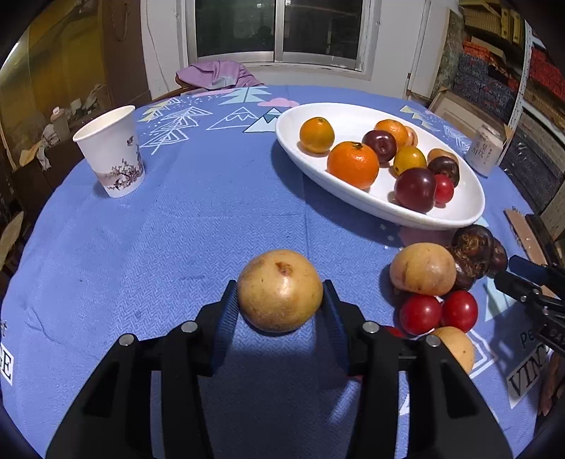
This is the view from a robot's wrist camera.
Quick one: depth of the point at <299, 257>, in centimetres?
approx. 11.1 cm
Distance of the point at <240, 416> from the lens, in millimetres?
approx. 81 mm
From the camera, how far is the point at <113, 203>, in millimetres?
approx. 179 mm
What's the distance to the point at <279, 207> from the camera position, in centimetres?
approx. 17.8 cm
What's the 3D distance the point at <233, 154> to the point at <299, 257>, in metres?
approx. 0.172 m
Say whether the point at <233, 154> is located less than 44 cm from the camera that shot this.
yes
